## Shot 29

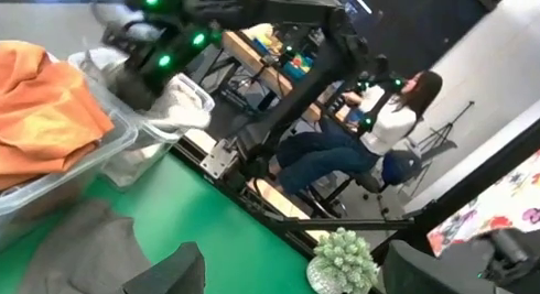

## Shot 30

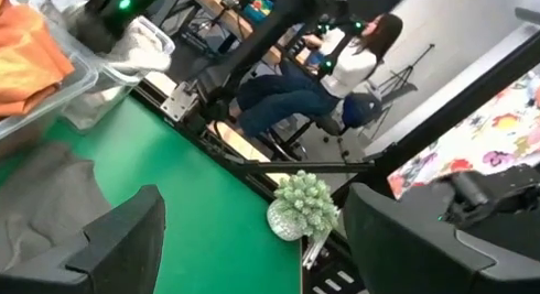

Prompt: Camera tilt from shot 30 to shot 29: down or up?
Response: up

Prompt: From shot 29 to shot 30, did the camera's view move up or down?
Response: down

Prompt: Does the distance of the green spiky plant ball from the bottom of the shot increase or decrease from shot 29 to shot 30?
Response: increase

